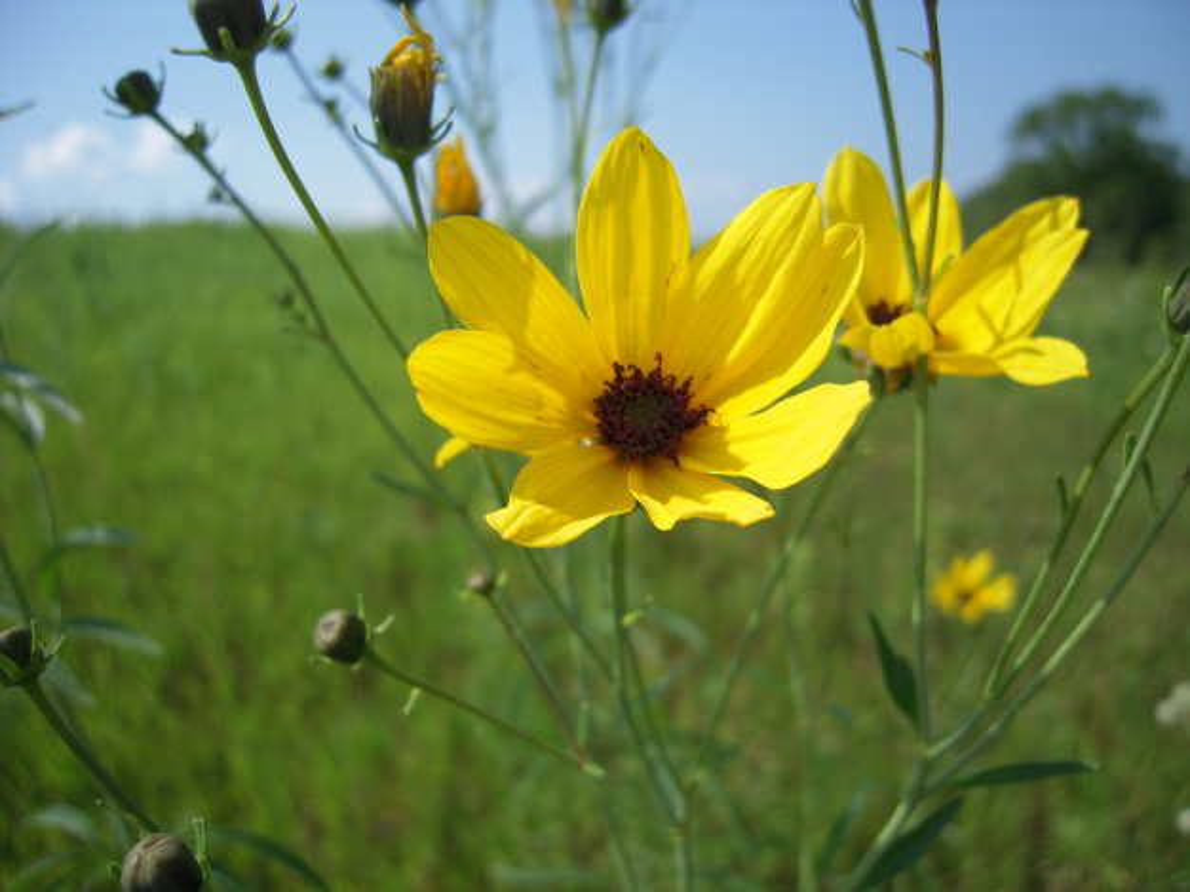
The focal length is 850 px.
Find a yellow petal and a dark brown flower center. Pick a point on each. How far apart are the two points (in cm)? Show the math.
Yellow petal: at (632, 246), depth ≈ 8.6 cm
Dark brown flower center: at (647, 411), depth ≈ 9.0 cm
Offset in the image plane ≈ 1.7 cm
Depth offset = 9.0 - 8.6 = 0.4 cm
Distance = sqrt(offset in the image plane^2 + depth offset^2) = sqrt(1.7^2 + 0.4^2) = 1.7 cm
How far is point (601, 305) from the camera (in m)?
0.089
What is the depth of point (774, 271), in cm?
8.5
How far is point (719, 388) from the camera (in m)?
0.093
